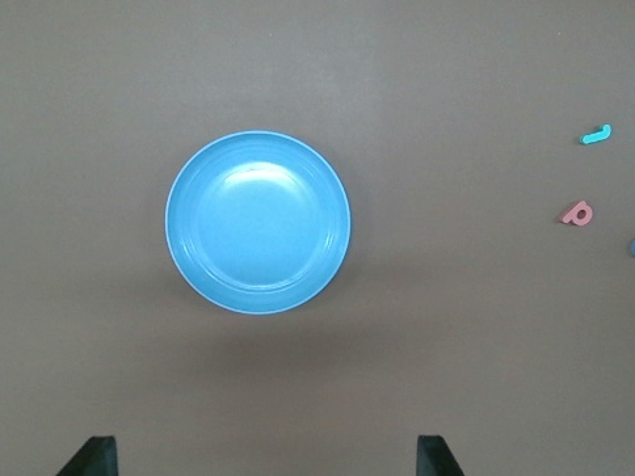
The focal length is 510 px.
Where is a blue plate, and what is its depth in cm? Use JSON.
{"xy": [257, 210], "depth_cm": 55.8}
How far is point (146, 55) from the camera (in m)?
0.532
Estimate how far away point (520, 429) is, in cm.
62.1
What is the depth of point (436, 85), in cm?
54.8
